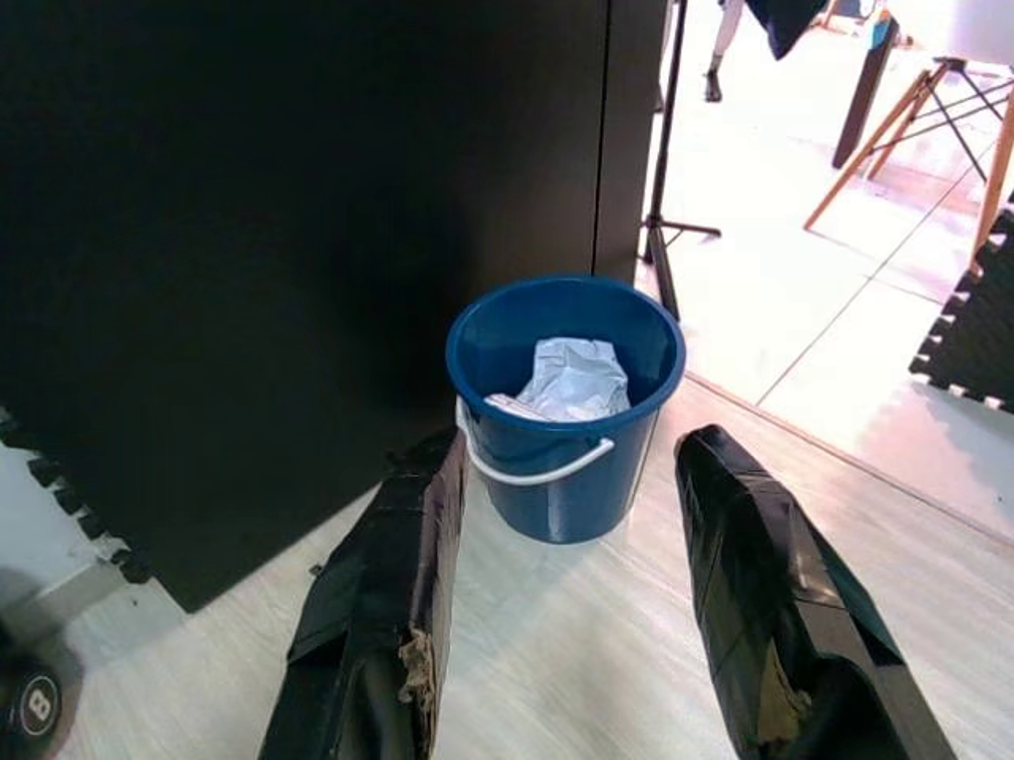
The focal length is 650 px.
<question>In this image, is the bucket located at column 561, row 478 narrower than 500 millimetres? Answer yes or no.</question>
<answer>Yes.</answer>
